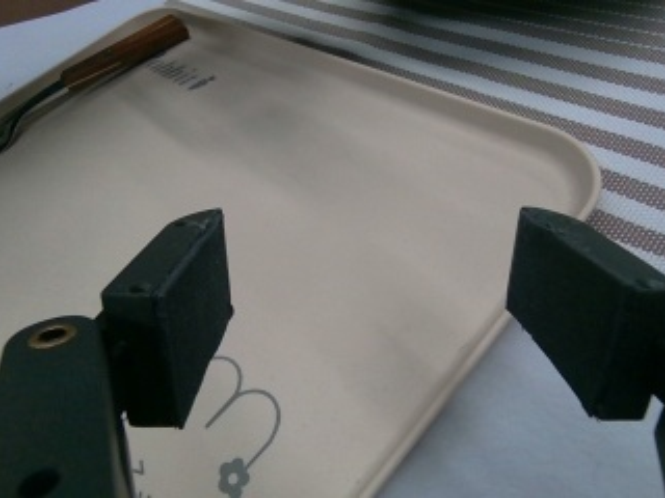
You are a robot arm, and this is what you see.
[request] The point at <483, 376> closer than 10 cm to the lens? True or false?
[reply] false
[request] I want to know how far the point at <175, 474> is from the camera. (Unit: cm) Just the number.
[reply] 15.5
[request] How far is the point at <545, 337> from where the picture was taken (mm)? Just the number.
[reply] 94
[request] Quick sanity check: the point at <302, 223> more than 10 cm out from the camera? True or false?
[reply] true
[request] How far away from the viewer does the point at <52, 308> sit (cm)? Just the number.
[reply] 21.5
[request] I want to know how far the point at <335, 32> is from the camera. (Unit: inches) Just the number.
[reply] 12.3
